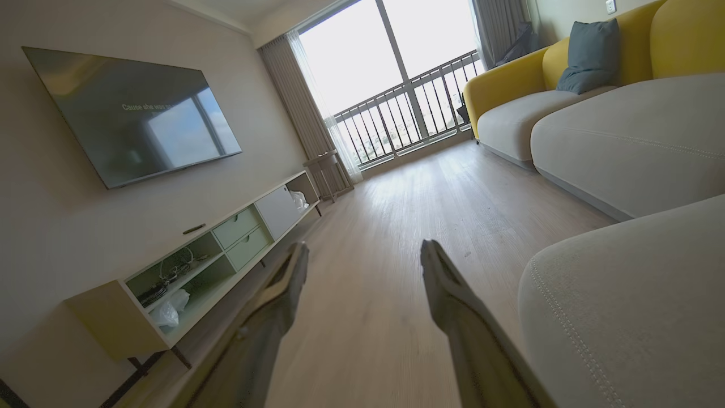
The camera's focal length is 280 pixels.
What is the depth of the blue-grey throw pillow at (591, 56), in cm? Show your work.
Actual span ≈ 33.3 cm
Edges: (585, 91), (599, 21)
Apparent span = √((599 − 585)² + (91 − 21)²) = 71 px
Distance from the camera = focal length × actual span / apparent span = 280 × 33.3 / 71 = 131.3 cm
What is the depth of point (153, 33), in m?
2.054
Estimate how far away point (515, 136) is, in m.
1.574
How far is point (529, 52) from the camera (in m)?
2.666
